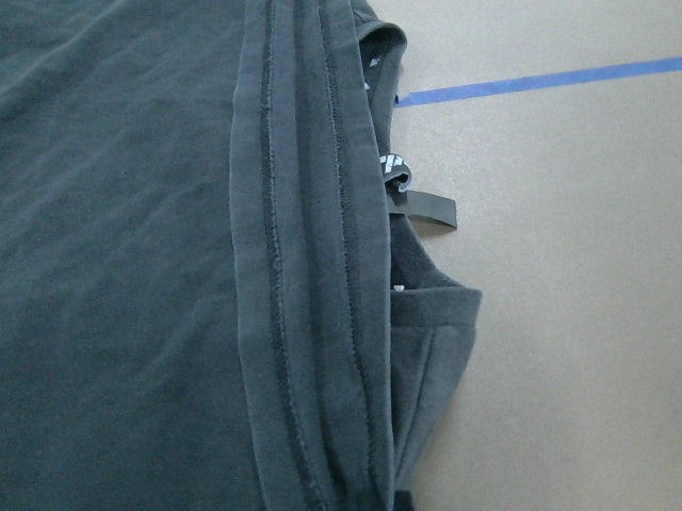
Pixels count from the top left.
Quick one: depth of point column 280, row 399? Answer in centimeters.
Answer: 19.2 cm.
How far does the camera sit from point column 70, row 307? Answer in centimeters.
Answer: 22.5 cm.
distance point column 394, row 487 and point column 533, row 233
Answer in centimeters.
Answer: 13.1 cm.
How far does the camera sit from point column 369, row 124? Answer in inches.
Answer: 10.5 in.
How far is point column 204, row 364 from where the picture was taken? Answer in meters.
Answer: 0.207 m.
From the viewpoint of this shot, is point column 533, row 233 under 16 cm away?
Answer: No.
